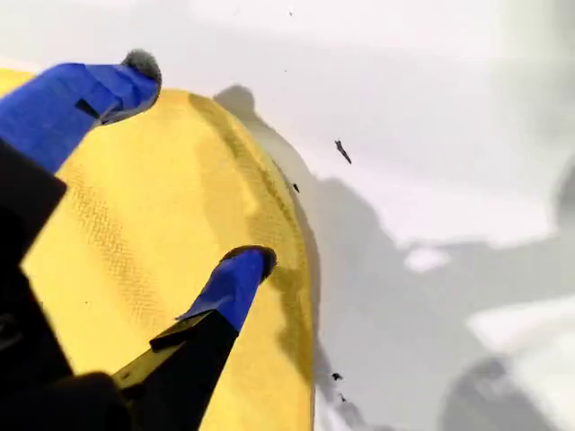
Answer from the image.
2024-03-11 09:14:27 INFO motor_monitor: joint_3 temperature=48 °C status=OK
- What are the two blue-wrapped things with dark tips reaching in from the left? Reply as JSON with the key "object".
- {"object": "gripper fingers"}
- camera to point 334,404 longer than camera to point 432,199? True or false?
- True
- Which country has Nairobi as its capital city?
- Kenya
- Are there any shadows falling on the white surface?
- Yes, there are.
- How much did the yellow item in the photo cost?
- Can't tell from the photo.
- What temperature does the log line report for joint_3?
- 48 °C
